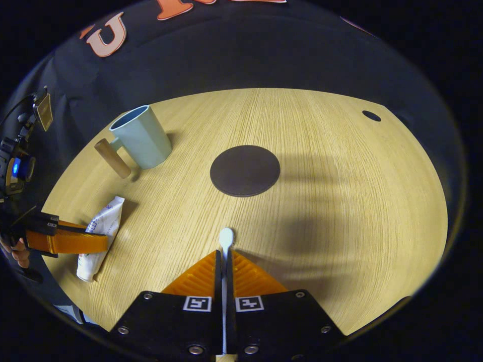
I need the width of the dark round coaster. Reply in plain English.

Approximately 0.084 m.

